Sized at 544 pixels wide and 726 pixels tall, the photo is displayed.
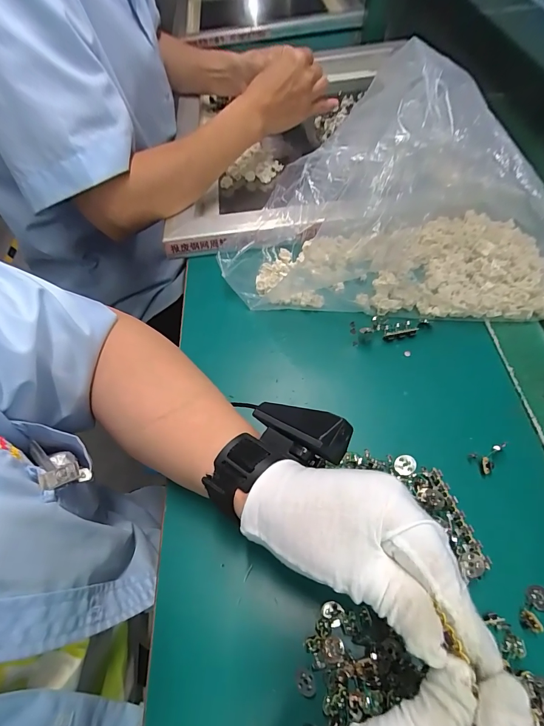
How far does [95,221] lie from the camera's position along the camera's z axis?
1.510ft

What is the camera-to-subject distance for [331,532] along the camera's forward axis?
15.7 centimetres

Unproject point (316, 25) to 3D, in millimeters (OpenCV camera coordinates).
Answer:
(90, -680, 933)

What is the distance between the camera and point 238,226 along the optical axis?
45.7 centimetres

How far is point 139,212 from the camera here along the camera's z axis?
44.6 cm

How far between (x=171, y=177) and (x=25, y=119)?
0.451 ft

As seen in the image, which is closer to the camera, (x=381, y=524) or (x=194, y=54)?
(x=381, y=524)

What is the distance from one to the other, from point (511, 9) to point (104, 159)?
46.39 inches

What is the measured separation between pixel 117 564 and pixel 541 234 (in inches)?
20.59

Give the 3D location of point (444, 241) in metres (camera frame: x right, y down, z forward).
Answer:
(0.189, -0.121, 0.434)

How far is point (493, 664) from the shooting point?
0.121 m

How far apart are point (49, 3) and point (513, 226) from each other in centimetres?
49.0

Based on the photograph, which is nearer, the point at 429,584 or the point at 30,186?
the point at 429,584

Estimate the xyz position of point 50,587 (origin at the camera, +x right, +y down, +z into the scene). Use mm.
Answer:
(-124, 127, 172)

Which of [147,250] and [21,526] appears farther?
[147,250]

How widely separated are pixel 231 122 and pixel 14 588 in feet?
1.703

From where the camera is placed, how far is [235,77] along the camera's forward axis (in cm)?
63.7

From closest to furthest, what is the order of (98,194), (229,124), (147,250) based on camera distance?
1. (98,194)
2. (229,124)
3. (147,250)

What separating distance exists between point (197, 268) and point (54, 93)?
7.63 inches

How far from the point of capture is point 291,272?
426mm

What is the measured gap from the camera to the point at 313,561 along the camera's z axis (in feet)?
0.507

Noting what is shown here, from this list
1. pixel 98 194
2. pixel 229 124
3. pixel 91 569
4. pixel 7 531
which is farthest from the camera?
pixel 229 124

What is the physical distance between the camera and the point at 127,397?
25.7 cm
